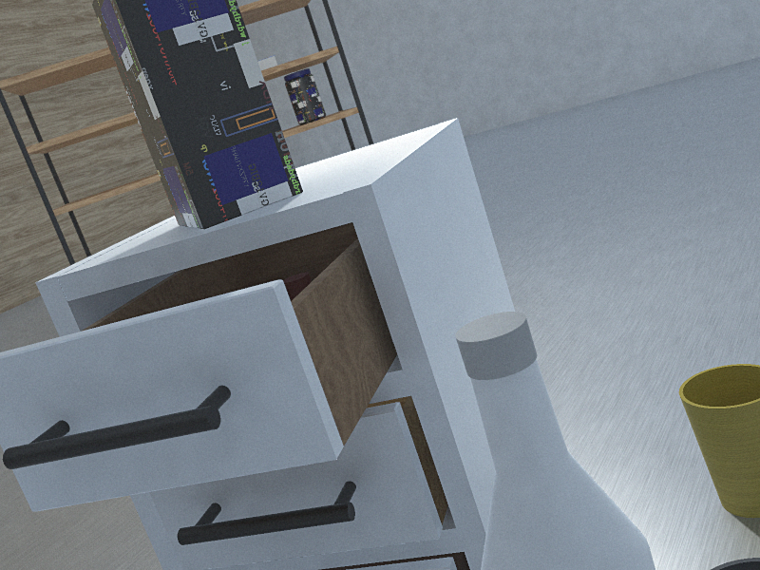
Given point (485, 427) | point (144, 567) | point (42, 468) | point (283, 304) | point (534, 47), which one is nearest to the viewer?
point (485, 427)

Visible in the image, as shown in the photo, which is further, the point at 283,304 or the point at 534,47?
the point at 534,47

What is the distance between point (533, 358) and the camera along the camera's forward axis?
0.323 m

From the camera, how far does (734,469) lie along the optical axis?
24.30 inches

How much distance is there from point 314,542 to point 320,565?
30mm

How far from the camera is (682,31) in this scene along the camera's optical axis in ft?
11.973

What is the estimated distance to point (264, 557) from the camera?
0.541 metres

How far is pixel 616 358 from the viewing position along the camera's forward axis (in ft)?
3.270

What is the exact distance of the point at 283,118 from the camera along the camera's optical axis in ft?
16.243

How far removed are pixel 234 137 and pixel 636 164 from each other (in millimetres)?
1794

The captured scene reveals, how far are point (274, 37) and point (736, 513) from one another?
4545 millimetres

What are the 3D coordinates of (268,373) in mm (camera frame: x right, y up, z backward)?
(-54, -43, -383)

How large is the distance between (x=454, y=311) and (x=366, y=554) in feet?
0.575

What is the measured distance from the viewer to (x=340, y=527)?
0.517m

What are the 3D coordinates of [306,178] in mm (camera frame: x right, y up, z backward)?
(-59, 86, -641)

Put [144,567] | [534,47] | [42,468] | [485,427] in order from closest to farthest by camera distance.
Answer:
[485,427], [42,468], [144,567], [534,47]

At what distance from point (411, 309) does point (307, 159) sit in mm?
4601

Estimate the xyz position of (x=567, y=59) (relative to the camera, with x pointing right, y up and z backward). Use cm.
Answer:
(92.9, 111.7, -395.3)

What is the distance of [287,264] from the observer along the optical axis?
0.710m

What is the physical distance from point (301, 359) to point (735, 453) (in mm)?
398

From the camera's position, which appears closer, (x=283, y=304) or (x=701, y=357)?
(x=283, y=304)

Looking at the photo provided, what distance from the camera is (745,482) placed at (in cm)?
61.8

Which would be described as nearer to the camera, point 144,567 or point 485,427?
point 485,427
